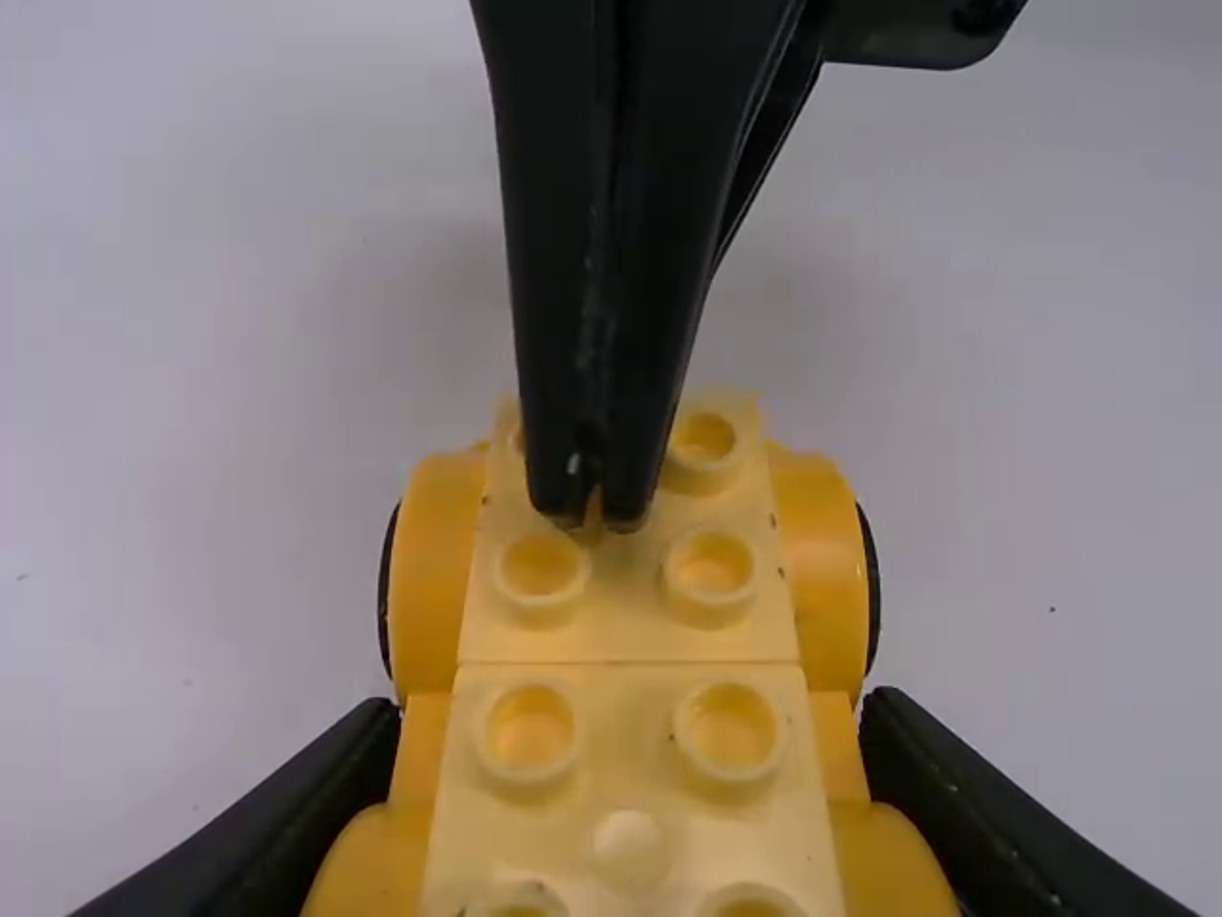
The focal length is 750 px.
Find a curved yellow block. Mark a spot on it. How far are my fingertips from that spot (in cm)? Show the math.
Where the fingertips would meet: pixel (631, 736), depth ≈ 9.5 cm
Curved yellow block: pixel (816, 507), depth ≈ 8.7 cm
Forward = object depth - fingertip depth = 8.7 - 9.5 = -0.8 cm
Right of the fingertips ≈ 2.1 cm
Down from the fingertips ≈ -3.0 cm
Straight-line distance = √(forward² + right² + down²) = √((-0.8)² + 2.1² + (-3.0)²) = 3.7 cm
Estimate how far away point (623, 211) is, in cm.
6.0
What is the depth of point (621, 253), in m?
0.061
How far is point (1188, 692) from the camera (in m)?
0.110
